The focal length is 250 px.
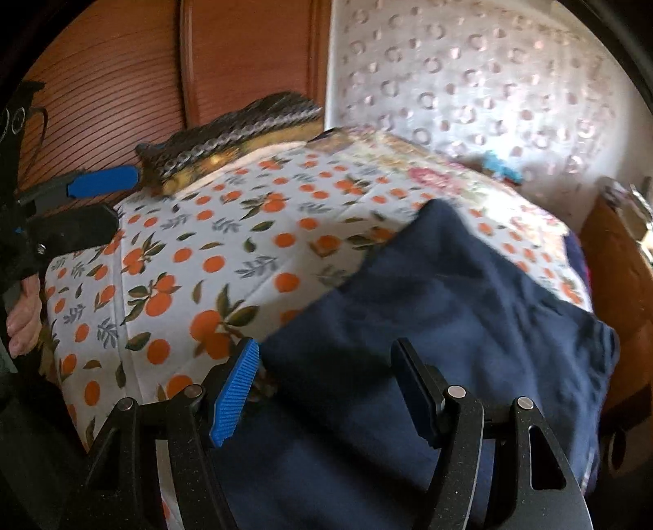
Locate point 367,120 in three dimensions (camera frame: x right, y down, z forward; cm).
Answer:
(33.7, -129.4, 177.3)

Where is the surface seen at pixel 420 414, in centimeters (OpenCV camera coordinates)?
(3.1, 4.4, 7.1)

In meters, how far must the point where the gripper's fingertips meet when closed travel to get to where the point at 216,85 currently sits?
0.865

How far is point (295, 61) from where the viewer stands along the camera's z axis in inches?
30.29

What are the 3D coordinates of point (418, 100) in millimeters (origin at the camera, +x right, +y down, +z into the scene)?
(676, -1314, 1446)

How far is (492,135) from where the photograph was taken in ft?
4.304

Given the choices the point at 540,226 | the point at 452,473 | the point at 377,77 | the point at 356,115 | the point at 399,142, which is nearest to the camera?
the point at 452,473

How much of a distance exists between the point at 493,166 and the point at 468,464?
190.0 centimetres

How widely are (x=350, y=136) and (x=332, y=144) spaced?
0.620ft

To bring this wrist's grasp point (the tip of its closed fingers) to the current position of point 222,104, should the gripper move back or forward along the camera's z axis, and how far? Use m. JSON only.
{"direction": "forward", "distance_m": 0.511}

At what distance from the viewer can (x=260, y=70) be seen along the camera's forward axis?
0.676 meters

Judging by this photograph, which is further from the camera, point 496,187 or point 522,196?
point 522,196

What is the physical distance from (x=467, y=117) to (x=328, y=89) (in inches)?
45.91

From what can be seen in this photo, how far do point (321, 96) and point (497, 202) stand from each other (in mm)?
983

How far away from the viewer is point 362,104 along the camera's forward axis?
1697mm

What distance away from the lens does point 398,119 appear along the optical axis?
163.2 centimetres

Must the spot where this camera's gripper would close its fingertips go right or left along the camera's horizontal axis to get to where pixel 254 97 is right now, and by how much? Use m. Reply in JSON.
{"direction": "left", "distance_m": 0.267}

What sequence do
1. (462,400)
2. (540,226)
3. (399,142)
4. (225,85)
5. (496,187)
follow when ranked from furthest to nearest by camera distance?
(399,142), (496,187), (540,226), (225,85), (462,400)

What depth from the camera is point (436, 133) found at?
154.8 centimetres

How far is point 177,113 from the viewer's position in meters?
0.553

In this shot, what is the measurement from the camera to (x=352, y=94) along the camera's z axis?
1.672 meters

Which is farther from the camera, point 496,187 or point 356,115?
point 356,115

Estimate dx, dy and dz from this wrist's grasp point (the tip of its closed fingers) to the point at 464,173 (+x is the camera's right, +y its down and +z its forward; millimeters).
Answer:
(702, -576, 951)

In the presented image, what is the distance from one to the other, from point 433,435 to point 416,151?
140.5cm

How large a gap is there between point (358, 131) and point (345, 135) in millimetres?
118

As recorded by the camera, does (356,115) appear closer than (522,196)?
No

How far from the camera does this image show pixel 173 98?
1.674 feet
